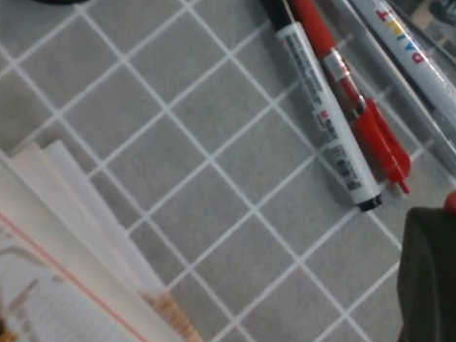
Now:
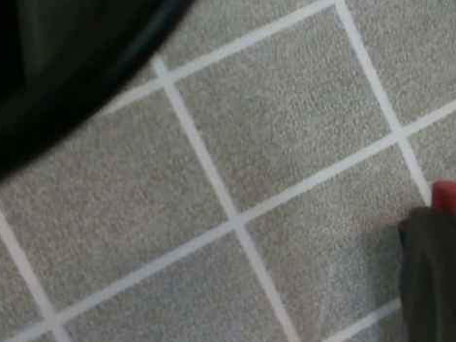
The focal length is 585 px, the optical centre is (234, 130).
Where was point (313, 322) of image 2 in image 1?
[227, 37]
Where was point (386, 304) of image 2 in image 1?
[258, 23]
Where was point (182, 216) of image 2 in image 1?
[161, 7]
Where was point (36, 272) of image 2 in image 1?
[110, 42]
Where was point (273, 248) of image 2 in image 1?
[202, 11]
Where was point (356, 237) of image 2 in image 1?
out of view
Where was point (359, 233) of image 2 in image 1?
out of view
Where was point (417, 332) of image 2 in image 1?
on the gripper
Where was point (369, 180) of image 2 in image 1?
out of view
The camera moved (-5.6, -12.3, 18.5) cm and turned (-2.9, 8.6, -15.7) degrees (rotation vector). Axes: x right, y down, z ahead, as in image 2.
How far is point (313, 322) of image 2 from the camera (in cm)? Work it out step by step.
Match in image 1: (227, 37)
Lens distortion: small
Without the rotation = (227, 37) rotated by (2.9, -8.6, 15.7) degrees = (169, -5)
Parallax in y = -5 - 322 = -327 px
Pixels from centre = -5 - 130 = -135 px
Depth = (focal length × move down - pixels from centre × move ahead) / parallax = (585 × (-12.3) - (-135) × 18.5) / (-327) = (-7195.5 - (-2497.5)) / (-327) = -4698 / (-327) = 14.4 cm
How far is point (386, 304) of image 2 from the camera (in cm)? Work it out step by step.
Match in image 1: (258, 23)
Lens distortion: small
Without the rotation = (258, 23) rotated by (2.9, -8.6, 15.7) degrees = (203, -9)
Parallax in y = -9 - 304 = -313 px
Pixels from centre = -9 - 130 = -139 px
Depth = (focal length × move down - pixels from centre × move ahead) / parallax = (585 × (-12.3) - (-139) × 18.5) / (-313) = (-7195.5 - (-2571.5)) / (-313) = -4624 / (-313) = 14.8 cm
